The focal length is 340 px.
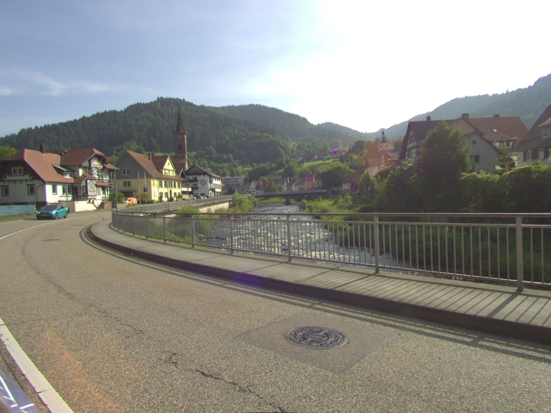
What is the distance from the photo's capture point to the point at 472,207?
1583 inches

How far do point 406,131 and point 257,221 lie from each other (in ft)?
201

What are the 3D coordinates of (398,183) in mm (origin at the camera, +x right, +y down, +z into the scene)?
(17430, -3095, 48814)

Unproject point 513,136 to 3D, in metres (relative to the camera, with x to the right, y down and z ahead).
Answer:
(40.74, -11.72, 59.24)

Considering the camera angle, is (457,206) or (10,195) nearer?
(457,206)

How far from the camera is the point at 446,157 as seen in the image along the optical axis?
3969 centimetres

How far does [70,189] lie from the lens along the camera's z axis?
187 feet

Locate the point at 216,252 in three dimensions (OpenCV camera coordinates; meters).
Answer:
(-1.86, 1.41, 10.81)

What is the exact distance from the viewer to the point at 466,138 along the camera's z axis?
48.0 meters

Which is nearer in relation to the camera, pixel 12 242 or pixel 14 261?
pixel 14 261

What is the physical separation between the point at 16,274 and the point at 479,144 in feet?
176

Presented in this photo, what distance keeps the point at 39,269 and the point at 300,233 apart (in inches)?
281

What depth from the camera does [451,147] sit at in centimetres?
4008

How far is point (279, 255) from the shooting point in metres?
8.90

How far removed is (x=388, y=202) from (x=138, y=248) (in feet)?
157

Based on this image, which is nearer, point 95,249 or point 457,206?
point 95,249

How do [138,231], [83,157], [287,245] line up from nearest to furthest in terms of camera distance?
[287,245], [138,231], [83,157]

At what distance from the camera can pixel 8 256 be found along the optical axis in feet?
38.8

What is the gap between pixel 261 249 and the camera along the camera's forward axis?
9.43 meters

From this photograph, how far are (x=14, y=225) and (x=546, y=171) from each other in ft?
156

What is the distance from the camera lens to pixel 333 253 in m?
7.63

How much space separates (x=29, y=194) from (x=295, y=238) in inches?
2240

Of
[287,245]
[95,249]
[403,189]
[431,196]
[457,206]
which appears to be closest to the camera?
[287,245]
